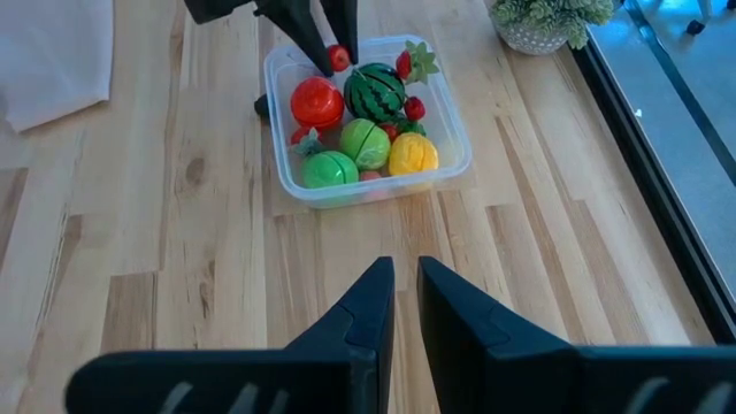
### Where would the produce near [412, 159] be in the camera's coordinate system (x right, y down, z forward)? Give x, y, z in cm.
[4.2, -4.9, 37.1]

### Measured from the camera, what are the coordinates of the striped watermelon along x right, y down, z forward? Please use cm.
[0.5, -11.8, 37.9]

